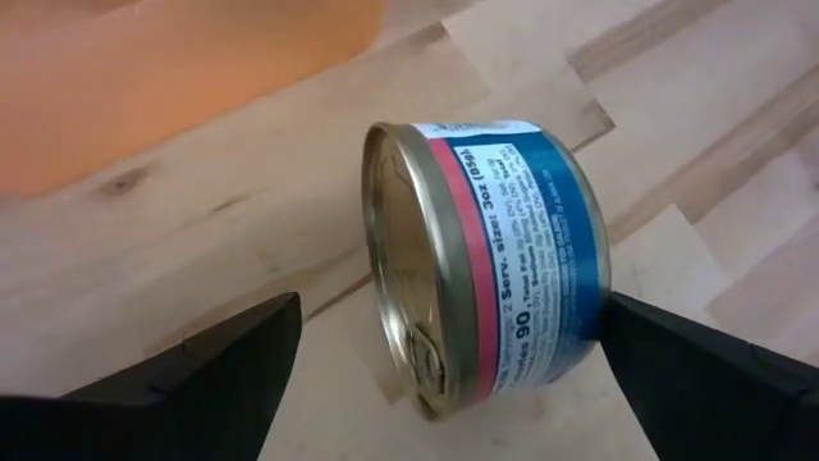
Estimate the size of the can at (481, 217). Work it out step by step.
True span ≈ 6.4 cm
Edge pixels: (463, 124), (515, 384)
Span in pixels = sqrt((515 - 463)^2 + (384 - 124)^2) = 265 px
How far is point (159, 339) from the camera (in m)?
0.15
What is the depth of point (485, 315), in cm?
8.7
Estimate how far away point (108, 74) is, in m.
0.17
